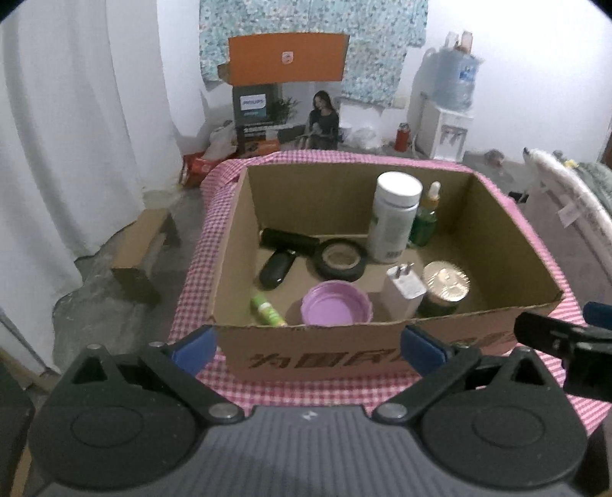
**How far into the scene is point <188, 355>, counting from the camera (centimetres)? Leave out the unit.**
10.2

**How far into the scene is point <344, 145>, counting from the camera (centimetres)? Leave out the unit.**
172.5

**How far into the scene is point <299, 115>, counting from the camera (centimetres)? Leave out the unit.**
108.2

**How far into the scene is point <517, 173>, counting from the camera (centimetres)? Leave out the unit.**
170.5

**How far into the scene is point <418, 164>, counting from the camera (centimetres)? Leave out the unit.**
55.3

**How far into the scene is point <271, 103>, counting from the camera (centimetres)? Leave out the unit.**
102.5

